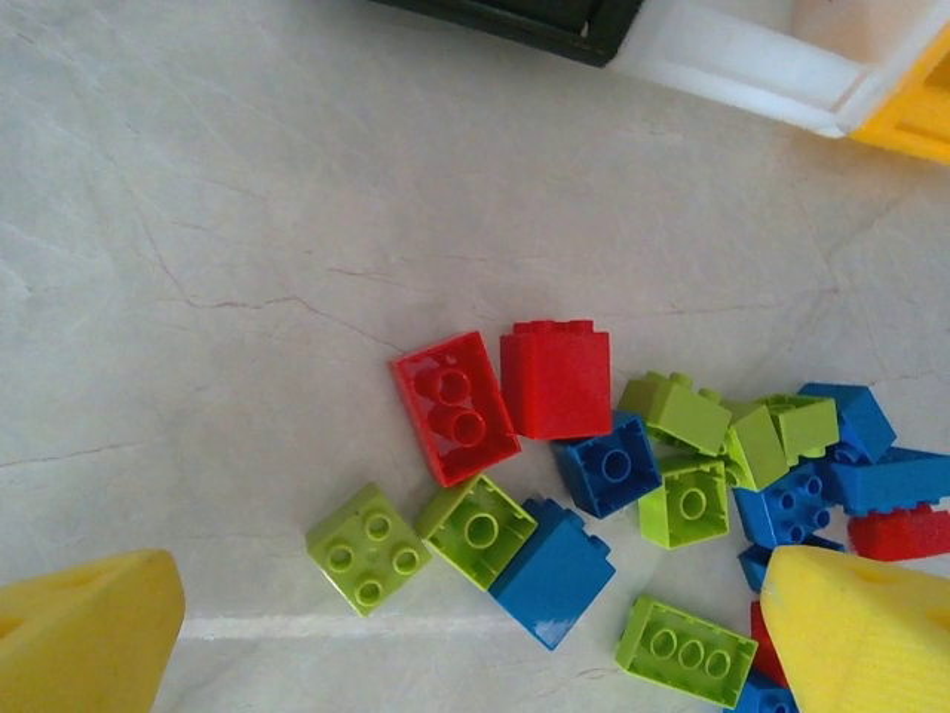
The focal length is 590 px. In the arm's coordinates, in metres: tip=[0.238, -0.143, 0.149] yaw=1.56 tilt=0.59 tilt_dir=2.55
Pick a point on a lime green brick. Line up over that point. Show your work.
Lime green brick: at (367, 550)
Where the gripper would land: (346, 461)
Offset right in the picture ~ 0.004 m
Offset up in the picture ~ -0.028 m
Picture right, in the arm's axes = (cos(yaw), sin(yaw)) = (cos(1.56), sin(1.56)) = (0.011, 1.000)
Picture up, in the arm's axes = (-sin(yaw), cos(yaw)) = (-1.000, 0.011)
Move = offset right * picture right + offset up * picture up = 0.004 * (0.011, 1.000) + (-0.028) * (-1.000, 0.011) = (0.028, 0.004) m
Goal = tip + move = (0.238, -0.143) + (0.028, 0.004) = (0.266, -0.139) m
Distance to move = sqrt(0.028**2 + 0.004**2) = 0.028 m
Already lined up (within 0.02 m)? 0.028 >= 0.02, so no
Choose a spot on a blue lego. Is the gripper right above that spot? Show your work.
Blue lego: at (558, 572)
Where the gripper would land: (346, 461)
Offset right in the picture ~ 0.071 m
Offset up in the picture ~ -0.039 m
Picture right, in the arm's axes = (cos(yaw), sin(yaw)) = (cos(1.56), sin(1.56)) = (0.011, 1.000)
Picture up, in the arm's axes = (-sin(yaw), cos(yaw)) = (-1.000, 0.011)
Move = offset right * picture right + offset up * picture up = 0.071 * (0.011, 1.000) + (-0.039) * (-1.000, 0.011) = (0.040, 0.071) m
Goal = tip + move = (0.238, -0.143) + (0.040, 0.071) = (0.278, -0.072) m
Distance to move = sqrt(0.040**2 + 0.071**2) = 0.081 m
Lined up (within 0.02 m)? 0.081 >= 0.02, so no
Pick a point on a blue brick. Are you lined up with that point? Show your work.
Blue brick: at (609, 471)
Where the gripper would land: (346, 461)
Offset right in the picture ~ 0.102 m
Offset up in the picture ~ -0.007 m
Picture right, in the arm's axes = (cos(yaw), sin(yaw)) = (cos(1.56), sin(1.56)) = (0.011, 1.000)
Picture up, in the arm's axes = (-sin(yaw), cos(yaw)) = (-1.000, 0.011)
Move = offset right * picture right + offset up * picture up = 0.102 * (0.011, 1.000) + (-0.007) * (-1.000, 0.011) = (0.008, 0.102) m
Goal = tip + move = (0.238, -0.143) + (0.008, 0.102) = (0.246, -0.041) m
Distance to move = sqrt(0.008**2 + 0.102**2) = 0.102 m
Lined up (within 0.02 m)? 0.102 >= 0.02, so no
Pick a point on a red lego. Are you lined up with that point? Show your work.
Red lego: at (447, 382)
Where the gripper would land: (346, 461)
Offset right in the picture ~ 0.033 m
Offset up in the picture ~ 0.029 m
Picture right, in the arm's axes = (cos(yaw), sin(yaw)) = (cos(1.56), sin(1.56)) = (0.011, 1.000)
Picture up, in the arm's axes = (-sin(yaw), cos(yaw)) = (-1.000, 0.011)
Move = offset right * picture right + offset up * picture up = 0.033 * (0.011, 1.000) + 0.029 * (-1.000, 0.011) = (-0.029, 0.033) m
Goal = tip + move = (0.238, -0.143) + (-0.029, 0.033) = (0.209, -0.110) m
Distance to move = sqrt((-0.029)**2 + 0.033**2) = 0.044 m
Lined up (within 0.02 m)? 0.044 >= 0.02, so no
